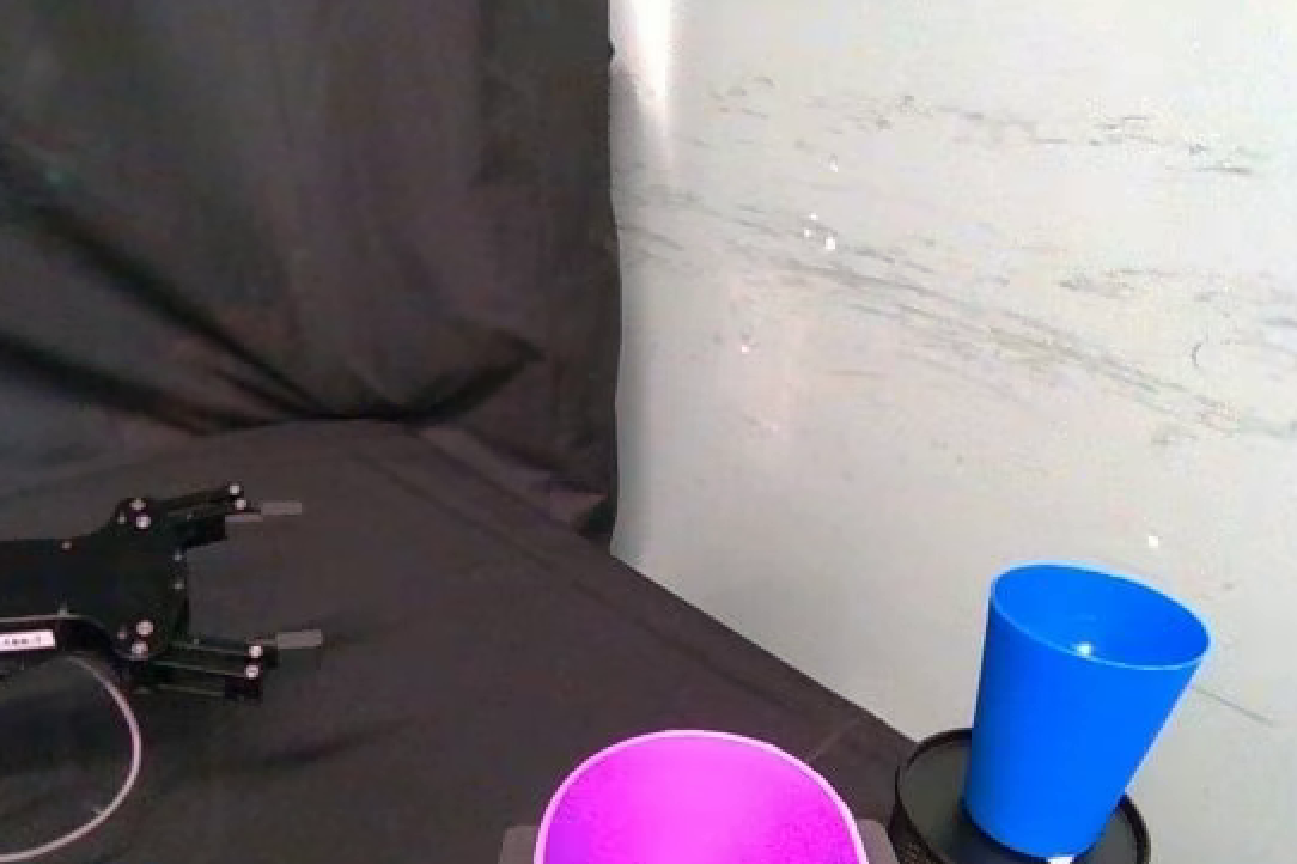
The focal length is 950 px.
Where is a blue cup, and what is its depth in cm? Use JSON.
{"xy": [1066, 757], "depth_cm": 28.2}
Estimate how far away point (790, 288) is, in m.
0.834
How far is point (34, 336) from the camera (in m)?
0.685
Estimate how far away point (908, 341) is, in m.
0.752
